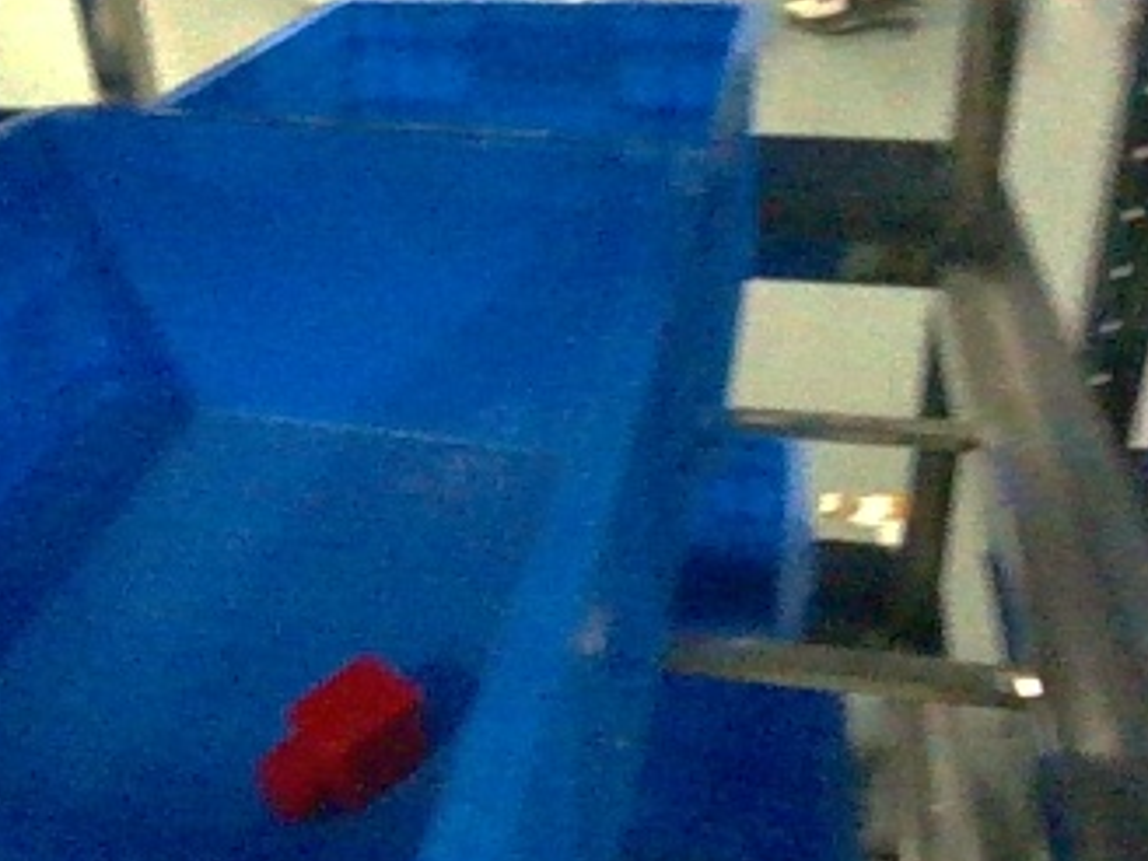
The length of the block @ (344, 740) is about 6.4 cm.
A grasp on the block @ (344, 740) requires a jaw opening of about 4.3 cm.
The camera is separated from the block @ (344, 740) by 46.9 cm.
